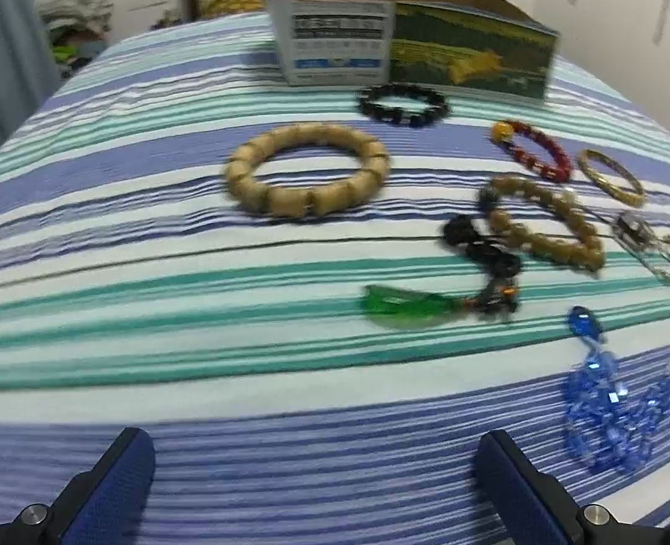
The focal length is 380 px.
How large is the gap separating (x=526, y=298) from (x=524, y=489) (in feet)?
0.309

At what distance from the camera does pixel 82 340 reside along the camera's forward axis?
0.125 metres

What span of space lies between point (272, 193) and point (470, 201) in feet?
0.341

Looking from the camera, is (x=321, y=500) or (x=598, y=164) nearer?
(x=321, y=500)

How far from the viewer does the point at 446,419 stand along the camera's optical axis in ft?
0.370

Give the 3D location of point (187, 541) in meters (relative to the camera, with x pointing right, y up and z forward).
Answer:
(-0.041, -0.074, 0.081)

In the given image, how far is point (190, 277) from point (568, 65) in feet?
2.441

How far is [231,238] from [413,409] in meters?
0.105

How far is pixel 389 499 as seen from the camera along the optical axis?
0.095 m

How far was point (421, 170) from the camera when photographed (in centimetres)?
21.2

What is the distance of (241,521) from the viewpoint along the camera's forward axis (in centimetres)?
8.8

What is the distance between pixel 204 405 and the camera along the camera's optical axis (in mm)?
112

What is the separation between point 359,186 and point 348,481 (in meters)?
0.129

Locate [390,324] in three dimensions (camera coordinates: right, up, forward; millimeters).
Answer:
(20, -18, 137)

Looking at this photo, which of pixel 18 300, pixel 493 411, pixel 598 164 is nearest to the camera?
pixel 493 411

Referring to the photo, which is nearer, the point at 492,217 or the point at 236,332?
the point at 236,332

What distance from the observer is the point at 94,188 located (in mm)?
195

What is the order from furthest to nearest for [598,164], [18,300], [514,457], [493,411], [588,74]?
[588,74] > [598,164] > [18,300] > [493,411] > [514,457]

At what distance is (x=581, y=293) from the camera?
15.5 cm

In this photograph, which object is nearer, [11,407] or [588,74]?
[11,407]

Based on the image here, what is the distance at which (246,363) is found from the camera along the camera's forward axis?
123mm

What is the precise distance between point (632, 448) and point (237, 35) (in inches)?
23.40

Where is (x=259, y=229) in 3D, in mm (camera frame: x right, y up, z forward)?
(-33, 20, 169)
